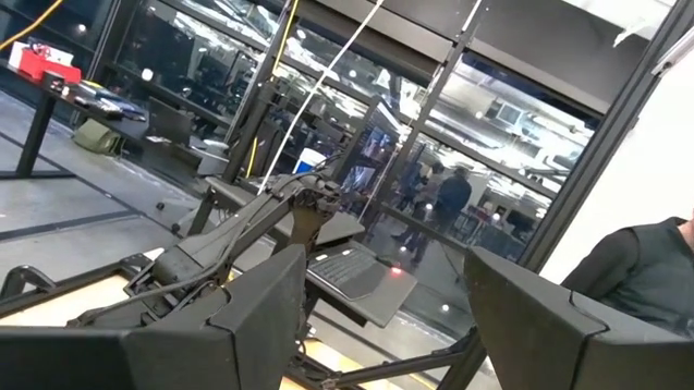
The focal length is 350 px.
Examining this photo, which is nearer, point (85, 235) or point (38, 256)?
point (38, 256)

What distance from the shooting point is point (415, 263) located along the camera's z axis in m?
3.71

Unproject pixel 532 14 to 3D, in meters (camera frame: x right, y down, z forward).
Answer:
(1.742, -1.695, 3.279)

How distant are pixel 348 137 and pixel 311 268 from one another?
52.4cm

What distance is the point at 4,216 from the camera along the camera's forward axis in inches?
86.66

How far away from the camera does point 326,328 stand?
2850 millimetres

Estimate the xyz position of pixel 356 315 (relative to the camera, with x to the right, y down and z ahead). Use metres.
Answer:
(0.030, 0.362, 1.054)

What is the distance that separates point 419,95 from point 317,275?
2.92m

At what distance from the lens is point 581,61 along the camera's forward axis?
10.637 ft

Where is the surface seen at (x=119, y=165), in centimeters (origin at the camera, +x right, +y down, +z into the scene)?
(-243.6, -32.0, 377.3)

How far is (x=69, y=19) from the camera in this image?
3941mm

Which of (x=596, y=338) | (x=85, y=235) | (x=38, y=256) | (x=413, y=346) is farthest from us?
(x=413, y=346)

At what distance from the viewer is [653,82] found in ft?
1.84

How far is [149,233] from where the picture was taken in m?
2.85

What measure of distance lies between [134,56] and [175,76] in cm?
55.2

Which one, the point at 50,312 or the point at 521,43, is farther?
the point at 521,43

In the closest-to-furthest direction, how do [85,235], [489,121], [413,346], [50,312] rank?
[50,312]
[85,235]
[413,346]
[489,121]

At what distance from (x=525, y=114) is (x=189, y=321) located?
400.5 cm

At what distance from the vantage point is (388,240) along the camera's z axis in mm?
3721

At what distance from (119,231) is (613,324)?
3.16 metres

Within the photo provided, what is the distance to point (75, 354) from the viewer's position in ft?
0.12

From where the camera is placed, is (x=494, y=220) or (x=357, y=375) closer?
(x=357, y=375)

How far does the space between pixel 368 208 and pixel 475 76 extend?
1718 mm
